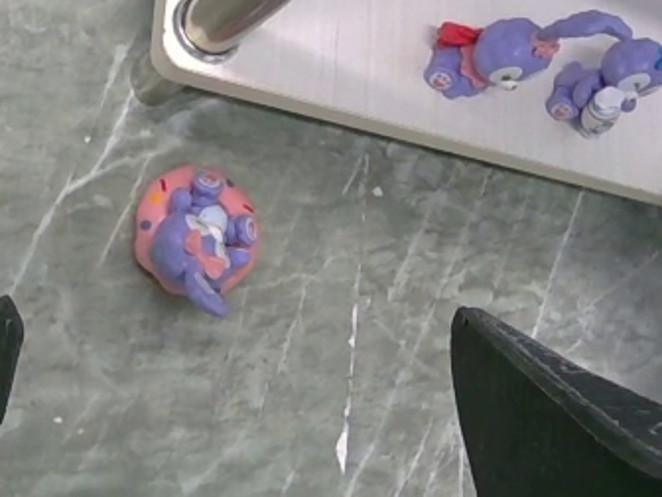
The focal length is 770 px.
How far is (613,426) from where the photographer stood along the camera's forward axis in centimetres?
9.0

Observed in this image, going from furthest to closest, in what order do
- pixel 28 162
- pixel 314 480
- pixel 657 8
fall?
pixel 657 8
pixel 314 480
pixel 28 162

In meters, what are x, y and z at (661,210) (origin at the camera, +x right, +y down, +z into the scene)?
(0.236, -0.028, 0.576)

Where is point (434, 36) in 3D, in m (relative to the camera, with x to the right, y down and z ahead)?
(0.051, -0.105, 0.385)

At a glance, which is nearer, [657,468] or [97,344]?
[657,468]

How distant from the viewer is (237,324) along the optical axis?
37.8 centimetres

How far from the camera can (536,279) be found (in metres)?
0.497

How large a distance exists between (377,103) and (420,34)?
4.8cm

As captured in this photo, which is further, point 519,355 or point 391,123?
point 391,123

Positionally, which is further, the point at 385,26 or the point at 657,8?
the point at 657,8

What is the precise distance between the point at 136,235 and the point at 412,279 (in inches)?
6.47

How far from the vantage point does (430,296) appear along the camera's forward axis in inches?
17.60

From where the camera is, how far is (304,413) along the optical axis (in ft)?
1.289

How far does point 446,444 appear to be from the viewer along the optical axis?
44.1cm

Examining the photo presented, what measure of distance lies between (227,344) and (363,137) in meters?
0.142

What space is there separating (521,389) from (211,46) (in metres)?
0.234

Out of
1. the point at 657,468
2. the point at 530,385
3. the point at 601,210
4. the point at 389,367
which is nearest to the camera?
the point at 657,468

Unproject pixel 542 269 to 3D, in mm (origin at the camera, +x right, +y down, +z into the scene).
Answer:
(133, 13, 501)

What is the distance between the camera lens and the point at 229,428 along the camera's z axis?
370mm

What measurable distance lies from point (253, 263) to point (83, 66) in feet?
0.412

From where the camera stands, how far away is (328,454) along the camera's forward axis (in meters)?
0.398

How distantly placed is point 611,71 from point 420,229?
13.0 centimetres

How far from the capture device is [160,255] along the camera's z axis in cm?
31.8
